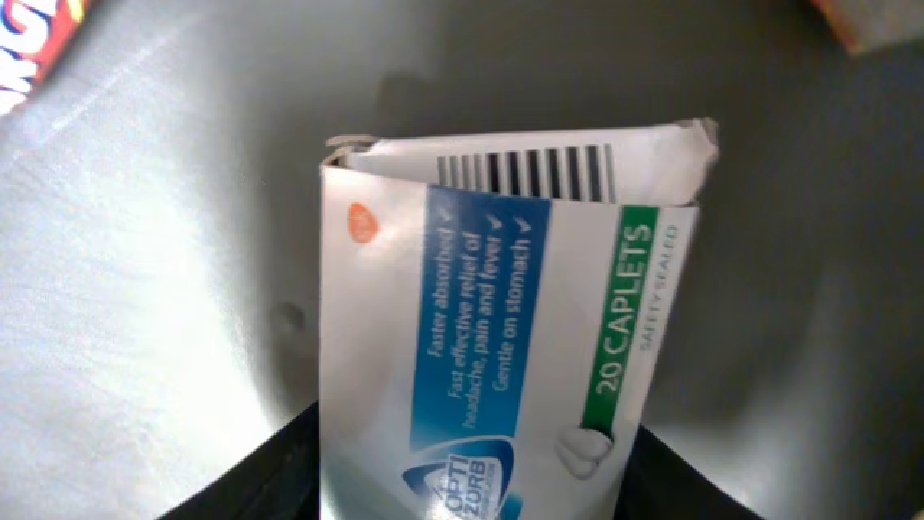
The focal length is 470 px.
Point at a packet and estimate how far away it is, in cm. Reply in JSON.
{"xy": [506, 237], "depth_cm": 5.9}
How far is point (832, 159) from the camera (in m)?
0.078
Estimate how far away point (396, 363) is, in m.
0.067
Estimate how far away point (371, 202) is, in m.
0.061
